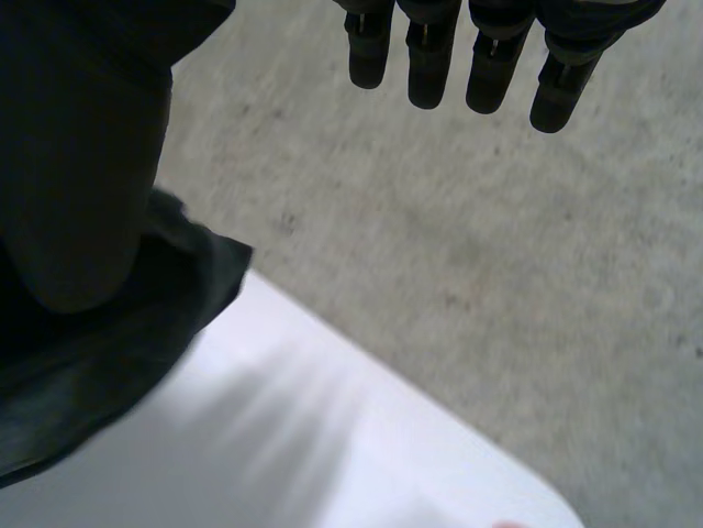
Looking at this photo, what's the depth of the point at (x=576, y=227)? 43.2 cm
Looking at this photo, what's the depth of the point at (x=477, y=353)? 47.3 cm
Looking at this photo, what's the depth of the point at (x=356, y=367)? 47.8 cm
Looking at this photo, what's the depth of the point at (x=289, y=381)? 40.1 cm
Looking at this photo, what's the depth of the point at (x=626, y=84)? 40.5 cm
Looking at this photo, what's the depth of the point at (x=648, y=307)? 42.6 cm
